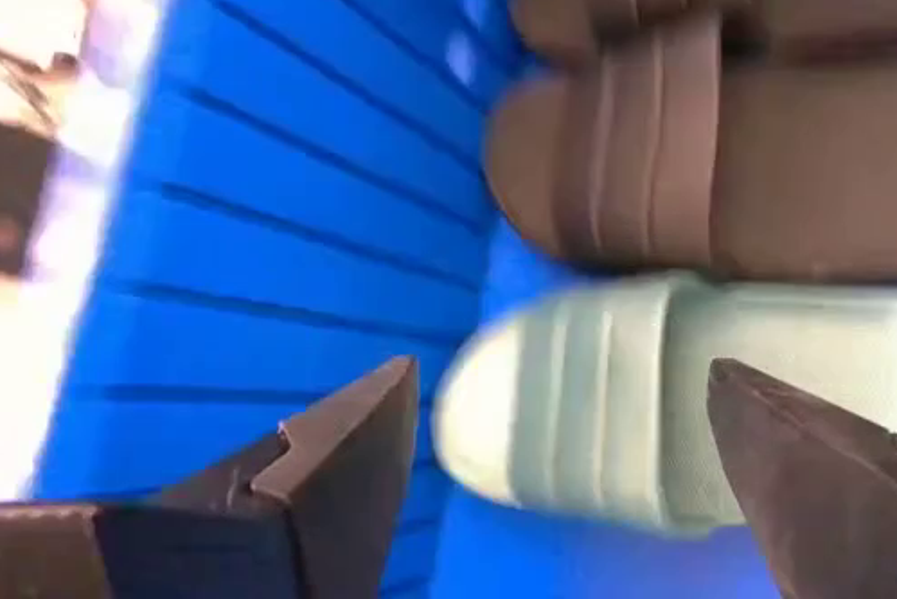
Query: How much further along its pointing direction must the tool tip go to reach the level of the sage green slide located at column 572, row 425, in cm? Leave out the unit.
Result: 9.8
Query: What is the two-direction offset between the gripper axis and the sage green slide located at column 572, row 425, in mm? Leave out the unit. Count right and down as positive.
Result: +13, +76
